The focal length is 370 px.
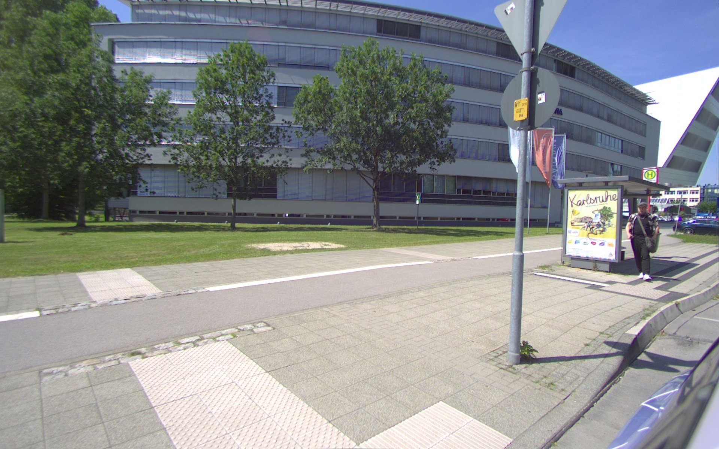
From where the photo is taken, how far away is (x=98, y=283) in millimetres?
6271

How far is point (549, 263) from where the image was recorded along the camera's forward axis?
1019 cm

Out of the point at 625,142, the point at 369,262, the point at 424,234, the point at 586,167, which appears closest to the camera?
the point at 369,262

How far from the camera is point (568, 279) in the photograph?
26.2 feet

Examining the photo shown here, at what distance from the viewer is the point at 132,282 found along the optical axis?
21.0 feet

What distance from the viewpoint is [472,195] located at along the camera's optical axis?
118 ft

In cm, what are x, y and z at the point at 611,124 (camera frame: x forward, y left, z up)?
(4608, -3180, 1150)

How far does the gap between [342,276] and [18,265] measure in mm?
6622

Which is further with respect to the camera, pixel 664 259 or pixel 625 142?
pixel 625 142

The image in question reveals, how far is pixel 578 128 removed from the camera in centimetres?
4125

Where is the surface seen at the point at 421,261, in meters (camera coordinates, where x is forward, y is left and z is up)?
(9.87, -1.78, -1.05)

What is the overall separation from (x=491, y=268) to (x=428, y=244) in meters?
5.11

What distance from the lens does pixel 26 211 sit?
40.1 meters

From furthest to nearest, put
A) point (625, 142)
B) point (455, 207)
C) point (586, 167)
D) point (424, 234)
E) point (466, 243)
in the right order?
point (625, 142) → point (586, 167) → point (455, 207) → point (424, 234) → point (466, 243)

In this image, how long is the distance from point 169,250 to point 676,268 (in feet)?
45.5

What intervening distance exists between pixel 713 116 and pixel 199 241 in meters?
86.1

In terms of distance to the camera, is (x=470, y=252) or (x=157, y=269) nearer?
(x=157, y=269)

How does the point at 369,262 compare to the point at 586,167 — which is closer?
the point at 369,262

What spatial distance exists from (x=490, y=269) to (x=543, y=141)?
20619 millimetres

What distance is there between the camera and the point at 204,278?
270 inches

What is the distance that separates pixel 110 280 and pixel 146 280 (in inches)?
22.5

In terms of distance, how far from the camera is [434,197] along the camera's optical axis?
34609 millimetres

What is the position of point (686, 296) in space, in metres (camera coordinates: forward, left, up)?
(6.82, -6.10, -1.36)
